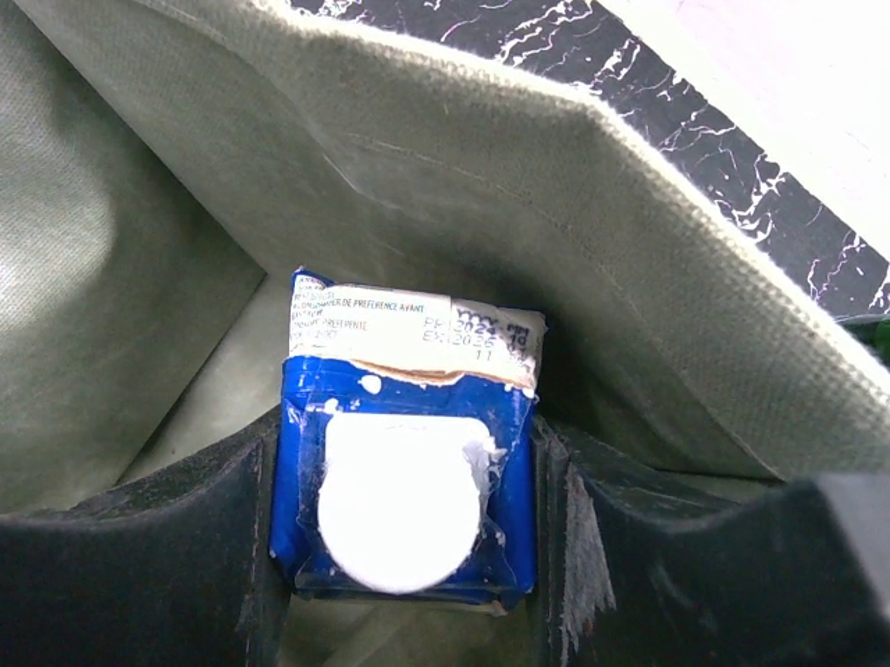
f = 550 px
Distance from the fingertips to the blue juice carton at (x=403, y=500): 2.5 inches.
